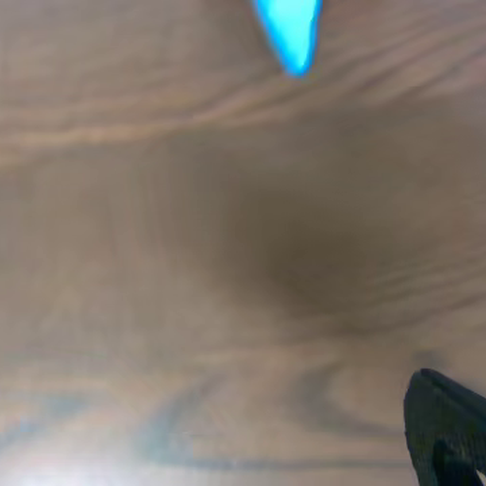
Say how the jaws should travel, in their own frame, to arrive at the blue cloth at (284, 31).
Right 0.069 m, up 0.078 m, forward 0.291 m
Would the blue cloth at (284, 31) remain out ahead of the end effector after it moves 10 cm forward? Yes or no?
Yes
